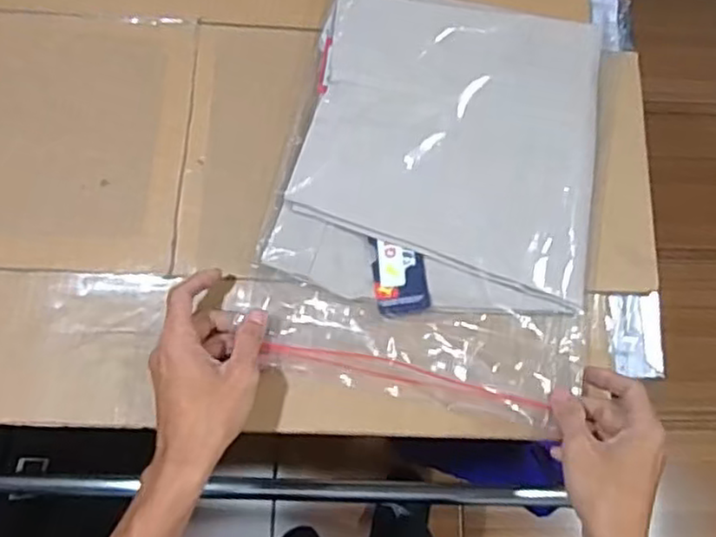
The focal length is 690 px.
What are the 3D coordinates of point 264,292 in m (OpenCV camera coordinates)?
(-0.079, 0.021, 0.597)

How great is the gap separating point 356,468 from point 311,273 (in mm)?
1048

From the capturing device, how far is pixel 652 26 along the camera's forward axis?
1995mm

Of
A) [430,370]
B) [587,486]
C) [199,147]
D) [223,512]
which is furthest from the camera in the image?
[223,512]

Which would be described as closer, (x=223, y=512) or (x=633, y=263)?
(x=633, y=263)

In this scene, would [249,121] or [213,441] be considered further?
[249,121]

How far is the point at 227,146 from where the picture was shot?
64.6cm

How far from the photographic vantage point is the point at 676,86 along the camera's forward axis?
6.386 ft

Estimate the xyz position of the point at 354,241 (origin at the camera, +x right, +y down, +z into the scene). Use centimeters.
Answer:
(-0.2, -2.4, 61.0)

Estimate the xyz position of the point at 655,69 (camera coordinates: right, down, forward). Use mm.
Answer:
(872, -582, 1979)

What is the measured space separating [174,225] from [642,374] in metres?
0.43

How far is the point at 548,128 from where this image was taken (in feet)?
2.02

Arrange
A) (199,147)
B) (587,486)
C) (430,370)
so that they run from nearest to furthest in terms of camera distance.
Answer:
1. (587,486)
2. (430,370)
3. (199,147)

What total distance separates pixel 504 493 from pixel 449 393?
0.21 meters

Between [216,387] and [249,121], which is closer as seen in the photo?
[216,387]

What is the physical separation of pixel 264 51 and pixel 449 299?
0.30 metres

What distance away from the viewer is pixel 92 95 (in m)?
0.66

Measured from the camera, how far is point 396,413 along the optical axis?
1.892ft

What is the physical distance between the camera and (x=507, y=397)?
1.867 ft

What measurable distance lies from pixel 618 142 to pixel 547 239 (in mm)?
132

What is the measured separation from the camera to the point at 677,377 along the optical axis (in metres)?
1.71

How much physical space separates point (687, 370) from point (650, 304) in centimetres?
124.0

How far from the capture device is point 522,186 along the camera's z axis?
60.5cm
